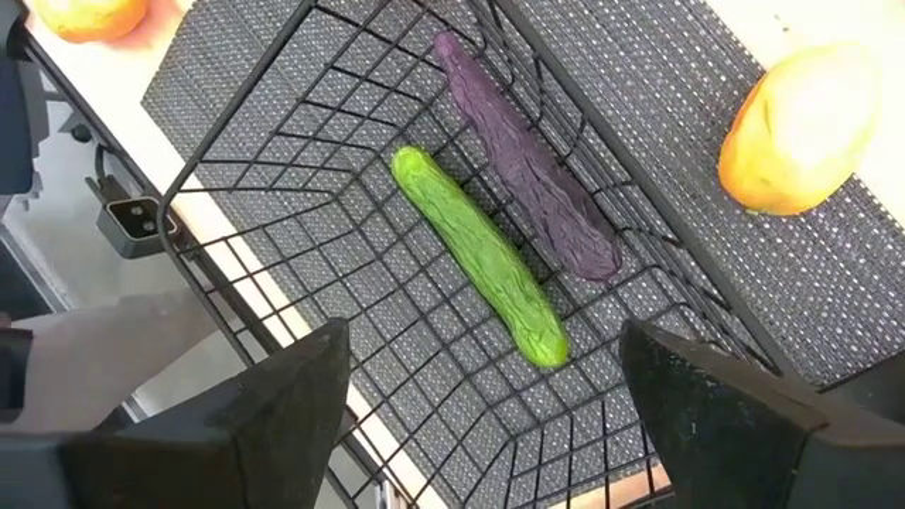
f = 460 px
To grasp the green cucumber, the gripper must open about 1.3 inches.
The depth of the green cucumber is 11.3 inches.
Judging from the image, the green cucumber is about 6.6 inches long.
